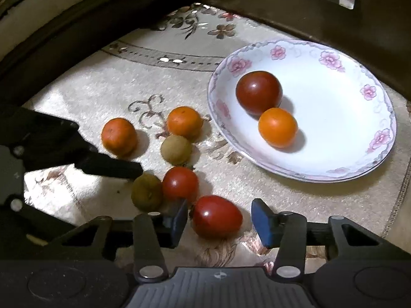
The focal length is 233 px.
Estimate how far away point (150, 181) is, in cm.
16.9
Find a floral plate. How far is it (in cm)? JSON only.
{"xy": [374, 111], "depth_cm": 19.4}
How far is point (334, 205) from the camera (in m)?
0.169
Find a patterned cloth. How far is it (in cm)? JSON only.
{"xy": [94, 89], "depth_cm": 26.0}
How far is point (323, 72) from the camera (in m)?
0.240
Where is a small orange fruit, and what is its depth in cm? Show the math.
Location: (277, 128)
Opposite edges: (263, 112), (293, 143)
Size in pixels = √((293 − 263)² + (143 − 112)²) = 43 px
Physical size ≈ 3.4 cm
Depth = focal length × physical size ÷ size in pixels = 233 × 3.4 ÷ 43 = 18.4 cm
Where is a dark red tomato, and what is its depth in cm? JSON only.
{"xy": [259, 92], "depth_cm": 19.1}
